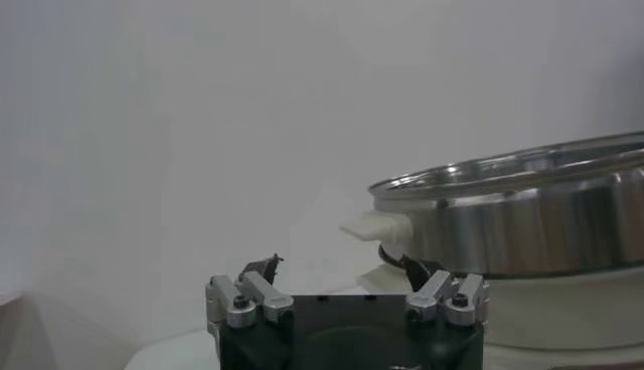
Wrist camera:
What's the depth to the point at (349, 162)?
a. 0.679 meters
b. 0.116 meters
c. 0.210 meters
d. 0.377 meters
a
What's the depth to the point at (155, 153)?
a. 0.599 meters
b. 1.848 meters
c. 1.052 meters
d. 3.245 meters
a
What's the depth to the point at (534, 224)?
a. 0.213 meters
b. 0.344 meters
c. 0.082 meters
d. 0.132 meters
a
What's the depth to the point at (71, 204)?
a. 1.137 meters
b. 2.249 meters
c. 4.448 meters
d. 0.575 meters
d
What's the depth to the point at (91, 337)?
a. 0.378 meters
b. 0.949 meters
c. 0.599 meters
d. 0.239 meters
c
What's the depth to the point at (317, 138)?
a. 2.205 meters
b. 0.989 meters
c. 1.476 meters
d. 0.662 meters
d
